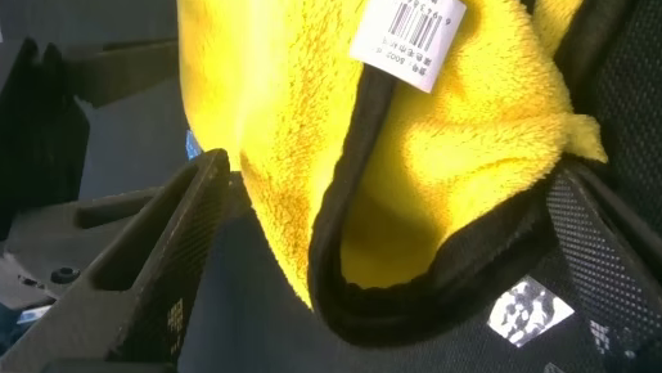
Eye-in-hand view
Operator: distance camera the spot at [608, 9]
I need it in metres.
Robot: 0.104 metres.
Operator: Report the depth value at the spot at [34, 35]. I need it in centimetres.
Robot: 38.1 centimetres.
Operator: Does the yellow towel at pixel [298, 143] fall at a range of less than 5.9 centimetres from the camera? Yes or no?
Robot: No.
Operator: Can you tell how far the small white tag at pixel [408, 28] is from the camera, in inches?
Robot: 3.7 inches.
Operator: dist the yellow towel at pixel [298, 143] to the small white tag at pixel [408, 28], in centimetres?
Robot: 3.9 centimetres.
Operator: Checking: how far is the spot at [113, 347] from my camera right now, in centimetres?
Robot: 6.8 centimetres.
